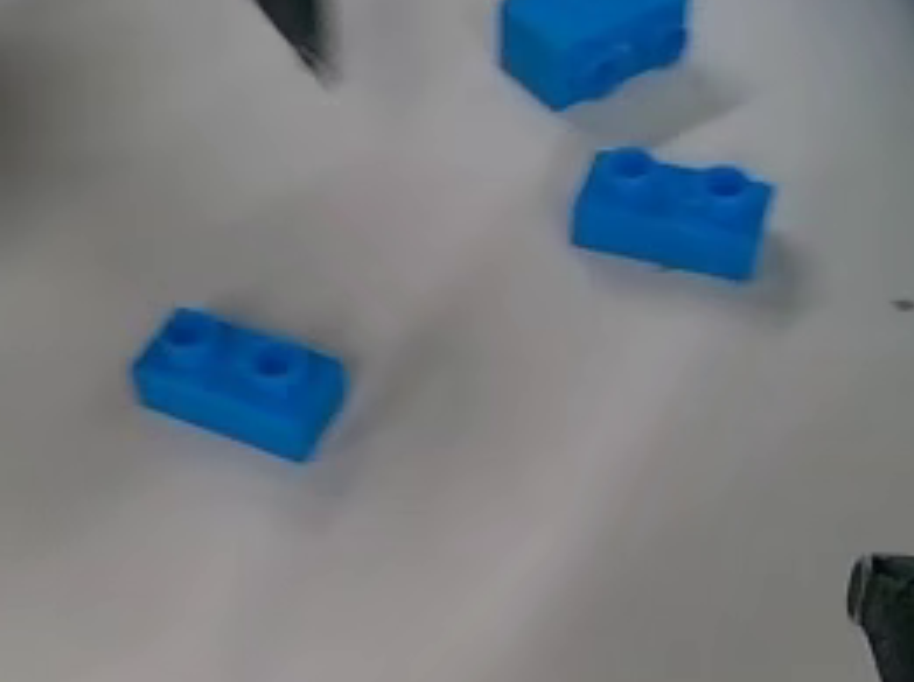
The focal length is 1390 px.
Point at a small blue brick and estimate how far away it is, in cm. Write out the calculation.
Pixel: (642, 208)
Edges: (578, 193), (763, 231)
Apparent size = √((763 - 578)² + (231 - 193)²) = 189 px
True size ≈ 3.1 cm
Distance = focal length · true size / apparent size = 1390 · 3.1 / 189 = 22.8 cm
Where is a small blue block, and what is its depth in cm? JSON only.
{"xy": [604, 22], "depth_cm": 25.6}
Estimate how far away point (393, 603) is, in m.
0.20
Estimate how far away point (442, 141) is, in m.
0.26
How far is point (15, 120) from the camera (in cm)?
27.1
